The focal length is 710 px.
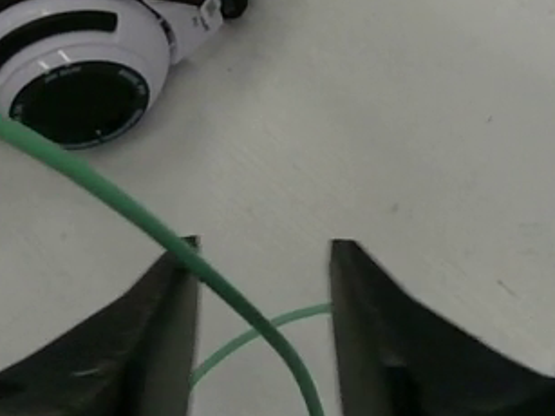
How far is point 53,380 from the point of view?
8.0 centimetres

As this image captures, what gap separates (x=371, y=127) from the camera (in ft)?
1.173

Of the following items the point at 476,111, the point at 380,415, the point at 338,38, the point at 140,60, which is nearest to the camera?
the point at 380,415

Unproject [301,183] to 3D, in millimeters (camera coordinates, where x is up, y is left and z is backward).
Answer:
(13, -12, -358)

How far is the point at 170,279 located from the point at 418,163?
0.811 feet

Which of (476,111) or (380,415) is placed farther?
(476,111)

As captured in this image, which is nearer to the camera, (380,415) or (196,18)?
(380,415)

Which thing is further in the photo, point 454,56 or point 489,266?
point 454,56

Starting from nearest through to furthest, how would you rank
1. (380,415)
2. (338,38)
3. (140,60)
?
(380,415) < (140,60) < (338,38)

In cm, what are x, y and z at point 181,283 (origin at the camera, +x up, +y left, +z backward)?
(-1.3, 1.6, -12.3)

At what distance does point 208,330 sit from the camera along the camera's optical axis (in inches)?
13.78

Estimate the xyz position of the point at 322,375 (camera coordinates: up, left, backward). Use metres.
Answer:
(-0.076, -0.021, -0.336)

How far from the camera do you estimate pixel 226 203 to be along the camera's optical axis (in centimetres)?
36.3

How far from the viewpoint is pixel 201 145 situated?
372mm

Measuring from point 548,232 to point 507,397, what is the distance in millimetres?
278

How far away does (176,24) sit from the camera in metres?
0.339

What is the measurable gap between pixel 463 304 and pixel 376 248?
47 millimetres

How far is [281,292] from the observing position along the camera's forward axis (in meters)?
0.348

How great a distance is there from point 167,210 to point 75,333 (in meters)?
0.273

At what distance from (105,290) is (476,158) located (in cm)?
19.6

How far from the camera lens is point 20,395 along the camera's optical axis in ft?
0.241

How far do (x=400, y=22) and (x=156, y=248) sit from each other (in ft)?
0.566

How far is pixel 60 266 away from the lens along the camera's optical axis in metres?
0.372
